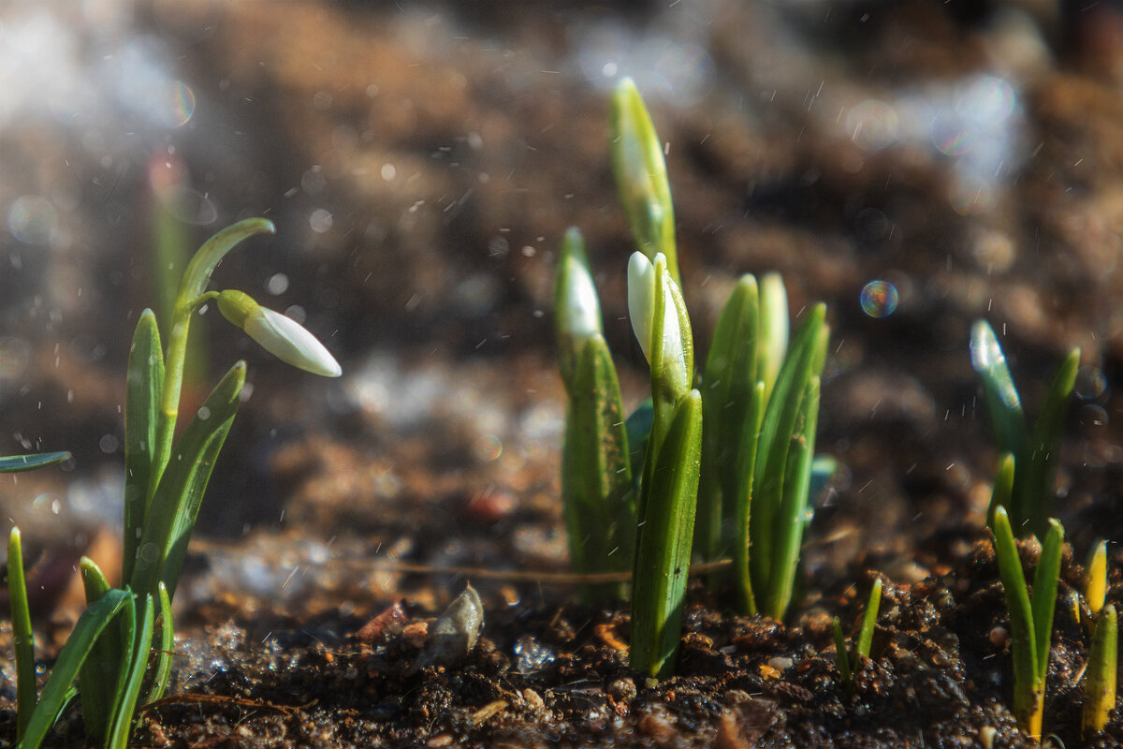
Length of the green leaf located at <779, 465> (longest side) (millimeters)? Approximately 51 millimeters.
What's the end-to-end length of the snowdrop flower located at <670, 320> (millimeters)? Approximately 22 millimeters.
What does the snowdrop flower located at <670, 320> measure across (millimeters)? Approximately 8 millimeters.
